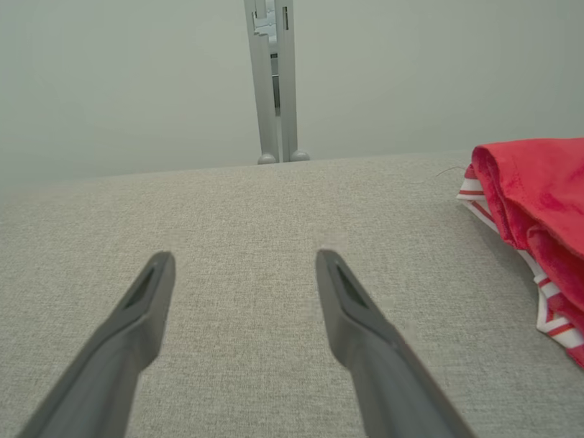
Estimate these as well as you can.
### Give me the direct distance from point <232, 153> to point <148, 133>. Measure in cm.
19 centimeters.

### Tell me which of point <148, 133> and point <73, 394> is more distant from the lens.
Point <148, 133>.

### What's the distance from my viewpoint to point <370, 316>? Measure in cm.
8 centimeters.

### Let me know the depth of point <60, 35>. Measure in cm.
60 centimeters.

